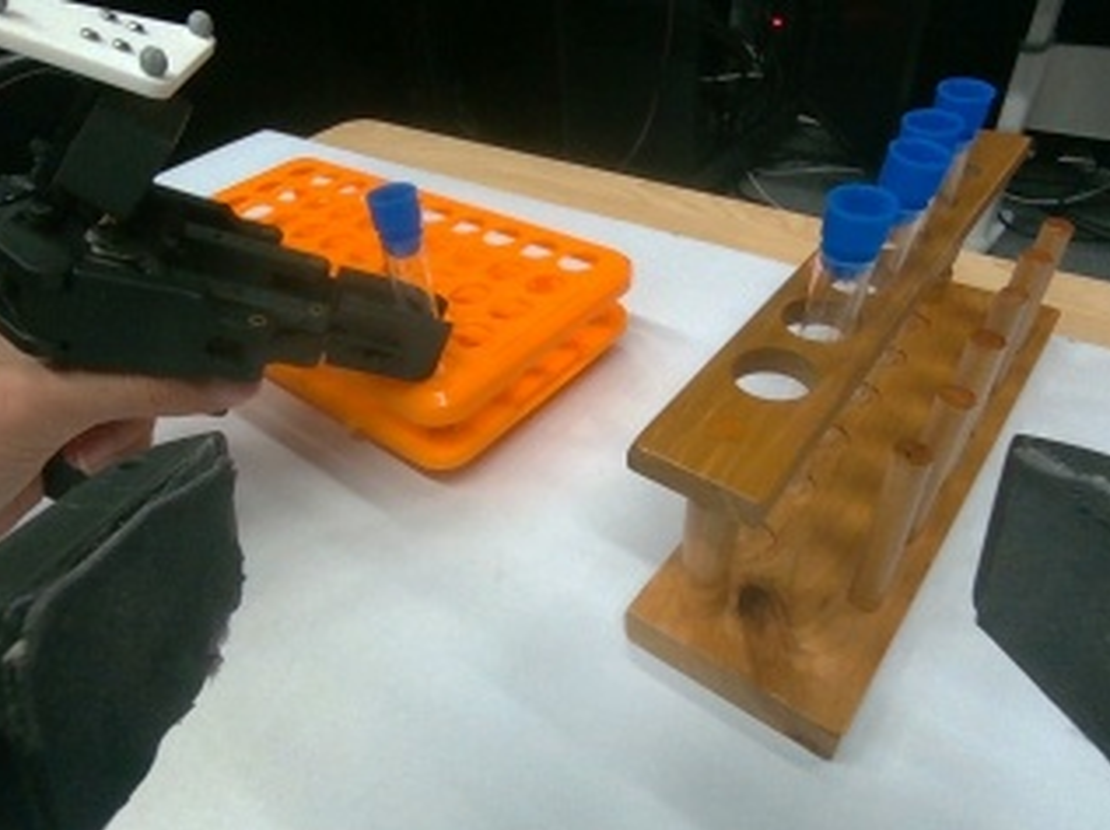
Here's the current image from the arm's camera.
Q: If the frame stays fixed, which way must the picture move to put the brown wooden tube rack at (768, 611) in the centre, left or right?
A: left
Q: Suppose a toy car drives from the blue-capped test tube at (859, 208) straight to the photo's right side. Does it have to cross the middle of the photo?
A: no
